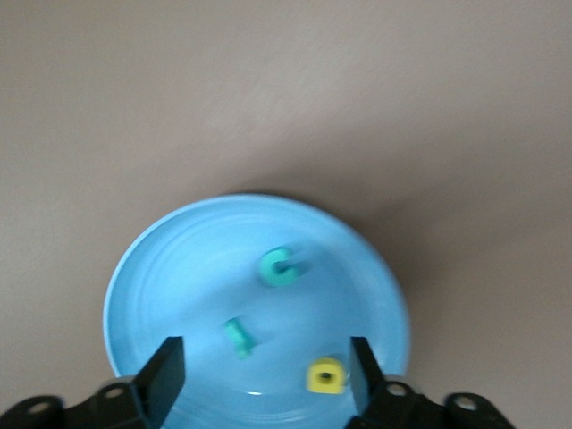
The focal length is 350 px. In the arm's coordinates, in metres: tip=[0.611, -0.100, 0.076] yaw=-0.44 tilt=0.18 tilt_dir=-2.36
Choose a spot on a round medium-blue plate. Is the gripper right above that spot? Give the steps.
Round medium-blue plate: at (162, 269)
Spot straight below the gripper: (280, 283)
Gap right in the picture ≈ -0.081 m
Gap up in the picture ≈ 0.010 m
Picture right, in the arm's axes = (cos(yaw), sin(yaw)) = (cos(-0.44), sin(-0.44)) = (0.905, -0.426)
Picture up, in the arm's axes = (-sin(yaw), cos(yaw)) = (0.426, 0.905)
Move = gap right × picture right + gap up × picture up = -0.081 × (0.905, -0.426) + 0.010 × (0.426, 0.905) = (-0.069, 0.044) m
Goal = tip + move = (0.611, -0.100) + (-0.069, 0.044) = (0.542, -0.056) m
Distance to move = √((-0.069)² + 0.044²) = 0.082 m
Lined up (within 0.02 m)? 0.082 ≥ 0.02, so no
